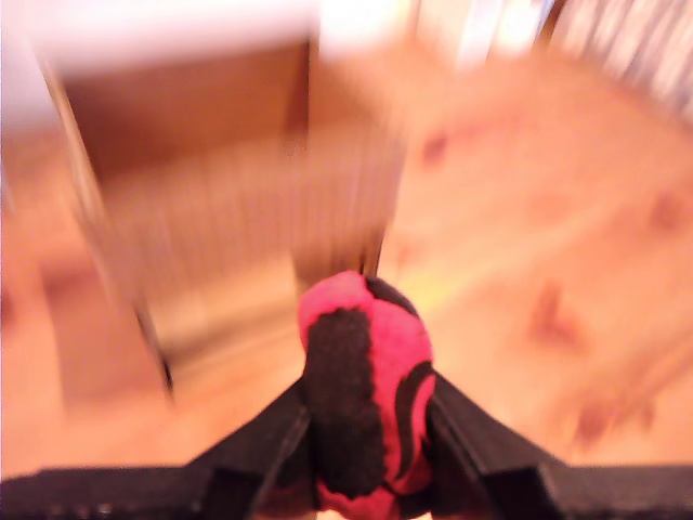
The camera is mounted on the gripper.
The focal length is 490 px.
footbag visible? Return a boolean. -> true
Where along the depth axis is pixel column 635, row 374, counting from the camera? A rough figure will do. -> Roughly 15in from the viewpoint.
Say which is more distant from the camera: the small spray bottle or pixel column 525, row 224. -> No small spray bottle in view, so I can't say.
